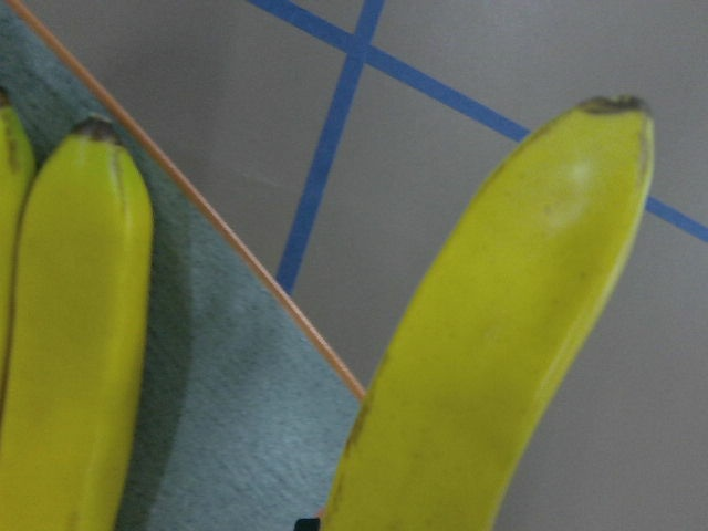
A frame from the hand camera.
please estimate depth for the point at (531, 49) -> About 30.1 cm.
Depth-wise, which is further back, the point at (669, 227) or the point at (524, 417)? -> The point at (669, 227).
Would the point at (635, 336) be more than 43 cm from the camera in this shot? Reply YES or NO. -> NO.
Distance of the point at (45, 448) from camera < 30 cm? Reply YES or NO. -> YES.
